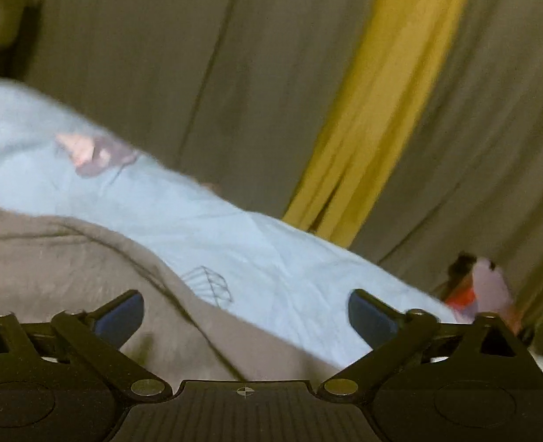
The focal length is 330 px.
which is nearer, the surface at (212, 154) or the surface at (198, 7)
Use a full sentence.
Of the surface at (212, 154) and the surface at (198, 7), the shallower in depth is the surface at (198, 7).

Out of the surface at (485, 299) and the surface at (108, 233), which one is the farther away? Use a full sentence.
Between the surface at (485, 299) and the surface at (108, 233), the more distant from the lens is the surface at (485, 299).

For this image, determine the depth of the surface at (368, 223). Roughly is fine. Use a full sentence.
The distance between the lens and the surface at (368, 223) is 1040 mm.

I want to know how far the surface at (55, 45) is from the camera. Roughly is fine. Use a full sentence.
The distance between the lens and the surface at (55, 45) is 954 mm.

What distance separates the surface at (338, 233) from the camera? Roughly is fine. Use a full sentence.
Measured from the camera, the surface at (338, 233) is 988 mm away.

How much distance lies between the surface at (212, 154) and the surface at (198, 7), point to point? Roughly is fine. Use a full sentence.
The vector from the surface at (212, 154) to the surface at (198, 7) has a length of 476 mm.

